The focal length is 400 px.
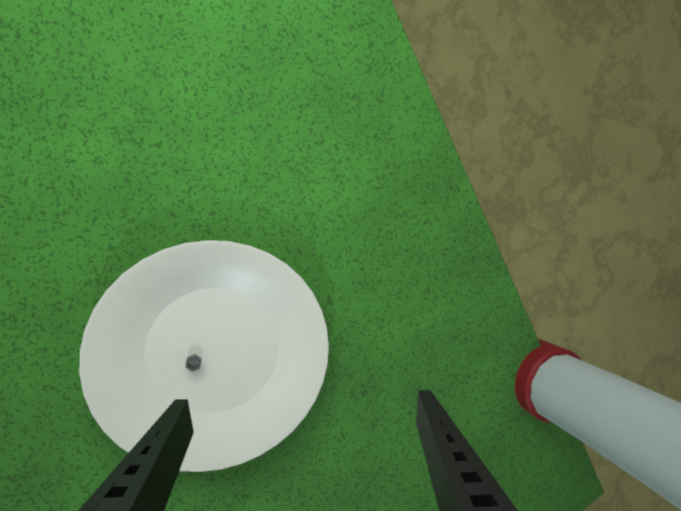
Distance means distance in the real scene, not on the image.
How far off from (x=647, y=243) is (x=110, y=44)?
1.64 metres

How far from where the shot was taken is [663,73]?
52.56 inches

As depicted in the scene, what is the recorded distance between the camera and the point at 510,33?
1.16 m

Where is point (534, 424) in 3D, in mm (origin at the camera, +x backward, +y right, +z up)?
(-493, 239, -207)

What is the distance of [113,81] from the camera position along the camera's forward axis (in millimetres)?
332

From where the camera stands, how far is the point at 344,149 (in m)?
0.39

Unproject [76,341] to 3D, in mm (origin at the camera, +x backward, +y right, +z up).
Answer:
(-343, -226, -73)

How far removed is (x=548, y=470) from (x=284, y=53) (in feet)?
1.87

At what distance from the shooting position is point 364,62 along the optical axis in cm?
39.0

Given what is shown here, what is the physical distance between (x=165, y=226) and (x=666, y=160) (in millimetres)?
1659

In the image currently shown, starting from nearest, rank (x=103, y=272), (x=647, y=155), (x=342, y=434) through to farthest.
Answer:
1. (x=103, y=272)
2. (x=342, y=434)
3. (x=647, y=155)

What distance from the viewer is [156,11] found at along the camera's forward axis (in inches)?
13.24

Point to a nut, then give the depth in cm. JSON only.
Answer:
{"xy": [193, 358], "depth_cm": 36.1}

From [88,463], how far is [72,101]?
310 mm

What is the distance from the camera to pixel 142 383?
355 mm

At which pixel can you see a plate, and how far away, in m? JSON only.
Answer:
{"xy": [233, 338], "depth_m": 0.376}

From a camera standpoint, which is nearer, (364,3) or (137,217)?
(137,217)

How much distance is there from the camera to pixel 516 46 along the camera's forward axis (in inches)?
46.00

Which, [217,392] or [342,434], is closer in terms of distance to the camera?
[217,392]
